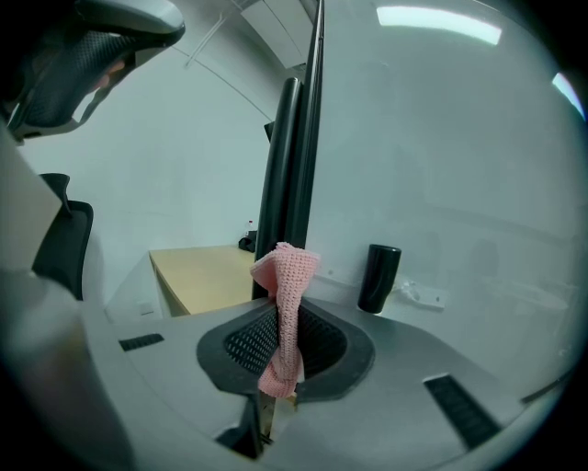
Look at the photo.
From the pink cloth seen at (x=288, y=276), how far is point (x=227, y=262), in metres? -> ~0.72 metres
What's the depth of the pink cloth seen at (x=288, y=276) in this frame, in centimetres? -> ~9 centimetres
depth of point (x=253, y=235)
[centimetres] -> ~114 centimetres
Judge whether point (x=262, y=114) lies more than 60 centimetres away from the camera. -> yes
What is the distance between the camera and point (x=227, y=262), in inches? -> ~28 inches
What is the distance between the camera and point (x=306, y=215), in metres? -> ~0.10 metres
